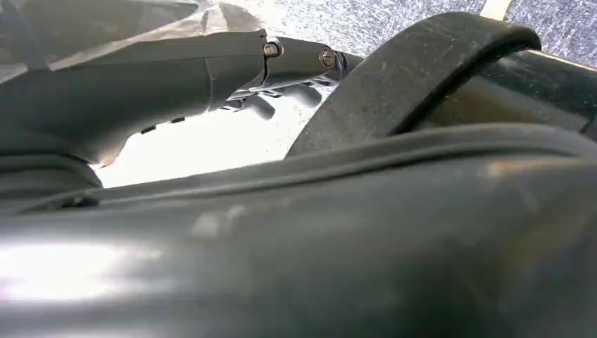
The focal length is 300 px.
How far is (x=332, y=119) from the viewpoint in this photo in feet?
0.187

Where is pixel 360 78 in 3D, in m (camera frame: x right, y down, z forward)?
(0.011, -0.018, 0.058)

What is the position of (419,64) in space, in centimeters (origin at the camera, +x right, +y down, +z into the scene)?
(2.1, -1.9, 5.5)

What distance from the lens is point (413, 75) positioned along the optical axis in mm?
54

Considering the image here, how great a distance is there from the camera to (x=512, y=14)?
0.385 metres

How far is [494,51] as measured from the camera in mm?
58

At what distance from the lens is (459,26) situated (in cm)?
6.0

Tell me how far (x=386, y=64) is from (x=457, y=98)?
0.047ft

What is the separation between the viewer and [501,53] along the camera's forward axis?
0.195 feet

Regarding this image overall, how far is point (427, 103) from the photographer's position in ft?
0.170

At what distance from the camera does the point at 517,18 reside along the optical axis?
38.3cm

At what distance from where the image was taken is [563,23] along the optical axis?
35.5 centimetres

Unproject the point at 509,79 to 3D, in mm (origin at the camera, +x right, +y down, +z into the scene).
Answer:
(38, -17, 56)
